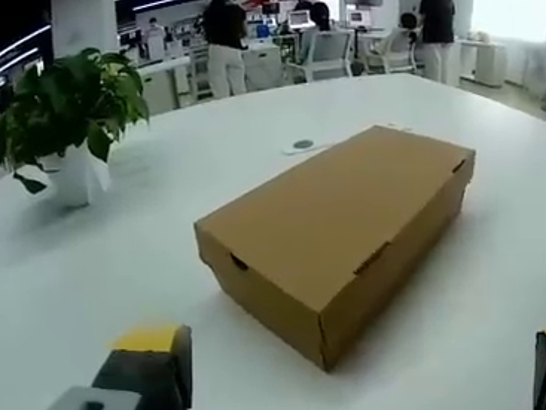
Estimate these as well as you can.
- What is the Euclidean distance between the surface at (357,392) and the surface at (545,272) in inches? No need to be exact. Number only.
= 10
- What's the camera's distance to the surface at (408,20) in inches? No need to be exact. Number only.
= 97
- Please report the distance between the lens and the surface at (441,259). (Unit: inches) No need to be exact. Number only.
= 12
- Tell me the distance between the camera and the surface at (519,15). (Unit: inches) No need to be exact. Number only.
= 109
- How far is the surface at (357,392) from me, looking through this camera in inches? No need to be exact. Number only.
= 8
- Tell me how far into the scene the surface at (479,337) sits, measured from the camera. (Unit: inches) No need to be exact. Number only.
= 9
